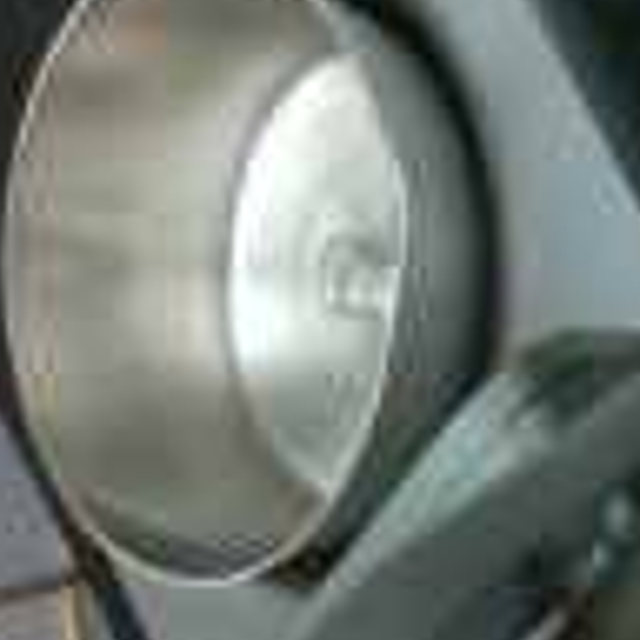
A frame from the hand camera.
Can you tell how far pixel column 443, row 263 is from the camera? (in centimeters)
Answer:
34.8 cm
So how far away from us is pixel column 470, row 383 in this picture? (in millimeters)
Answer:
370 mm
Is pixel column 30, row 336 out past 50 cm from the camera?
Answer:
No
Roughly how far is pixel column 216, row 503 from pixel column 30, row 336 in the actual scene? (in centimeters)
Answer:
5.8 cm
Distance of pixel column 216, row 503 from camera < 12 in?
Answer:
No
